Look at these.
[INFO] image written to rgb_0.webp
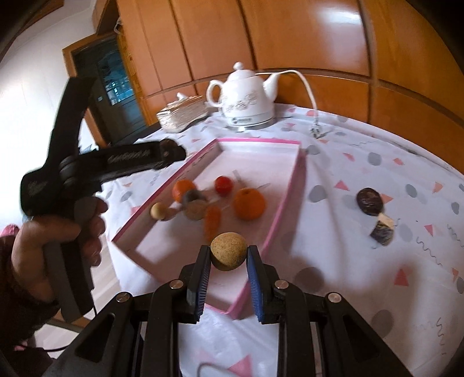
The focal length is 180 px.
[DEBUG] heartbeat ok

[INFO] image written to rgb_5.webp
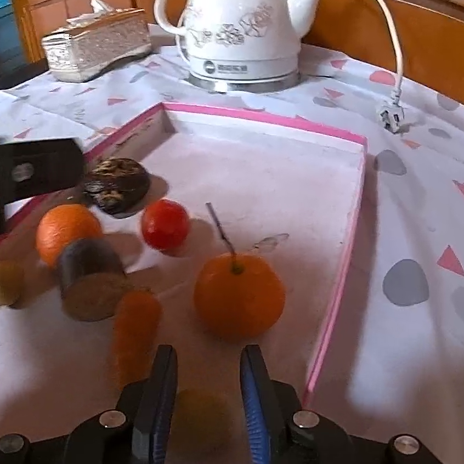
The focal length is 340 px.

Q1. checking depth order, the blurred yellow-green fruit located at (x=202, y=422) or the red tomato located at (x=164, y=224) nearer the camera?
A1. blurred yellow-green fruit

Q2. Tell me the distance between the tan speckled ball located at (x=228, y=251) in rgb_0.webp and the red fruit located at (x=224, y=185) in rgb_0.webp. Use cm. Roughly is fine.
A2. 16

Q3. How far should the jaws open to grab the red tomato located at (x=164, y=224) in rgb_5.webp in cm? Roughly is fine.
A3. 3

